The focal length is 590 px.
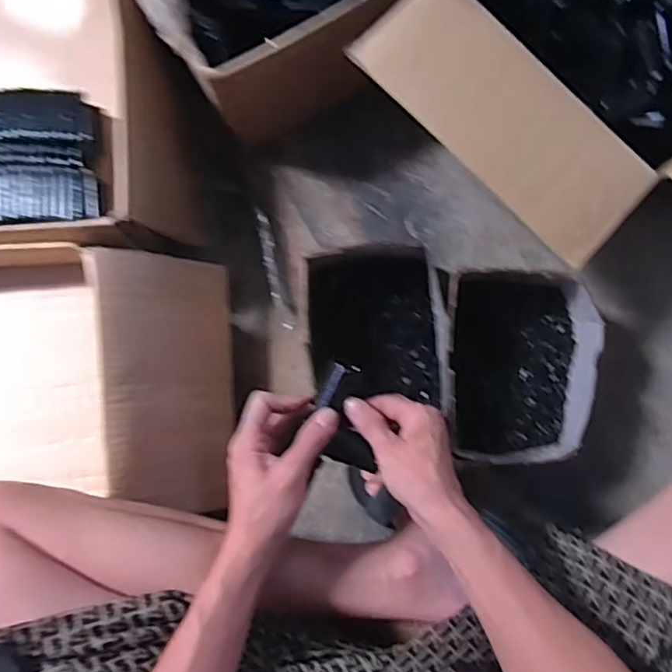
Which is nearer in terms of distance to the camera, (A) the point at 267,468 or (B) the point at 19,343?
(A) the point at 267,468

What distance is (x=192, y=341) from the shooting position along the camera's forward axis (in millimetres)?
646

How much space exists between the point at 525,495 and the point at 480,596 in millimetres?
272

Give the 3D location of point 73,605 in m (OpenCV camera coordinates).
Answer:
(-0.189, 0.205, 0.475)

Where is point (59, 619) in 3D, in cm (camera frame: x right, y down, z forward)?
(-19.3, 20.9, 46.2)

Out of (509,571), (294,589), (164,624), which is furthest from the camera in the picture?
(294,589)

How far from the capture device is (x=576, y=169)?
56.5 cm

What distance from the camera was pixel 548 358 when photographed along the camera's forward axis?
667 mm

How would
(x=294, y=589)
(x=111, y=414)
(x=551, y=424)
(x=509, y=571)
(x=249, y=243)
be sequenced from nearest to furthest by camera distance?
(x=509, y=571)
(x=294, y=589)
(x=111, y=414)
(x=551, y=424)
(x=249, y=243)

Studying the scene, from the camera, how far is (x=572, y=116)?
571 millimetres

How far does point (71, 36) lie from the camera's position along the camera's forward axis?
2.352 feet

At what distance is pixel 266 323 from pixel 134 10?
326mm

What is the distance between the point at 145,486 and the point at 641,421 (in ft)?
1.824

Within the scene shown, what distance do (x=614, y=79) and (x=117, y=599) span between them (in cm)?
64.3

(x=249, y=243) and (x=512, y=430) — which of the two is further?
(x=249, y=243)

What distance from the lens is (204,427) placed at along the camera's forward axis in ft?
2.130

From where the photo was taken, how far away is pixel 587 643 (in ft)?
1.248

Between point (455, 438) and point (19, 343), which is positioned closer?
point (455, 438)

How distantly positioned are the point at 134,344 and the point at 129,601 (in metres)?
0.236

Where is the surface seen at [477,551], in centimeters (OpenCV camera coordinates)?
(11.2, 17.0, 43.7)

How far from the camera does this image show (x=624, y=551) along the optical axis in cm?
47.5

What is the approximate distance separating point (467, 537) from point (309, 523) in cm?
28.3

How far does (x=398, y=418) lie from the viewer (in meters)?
0.512
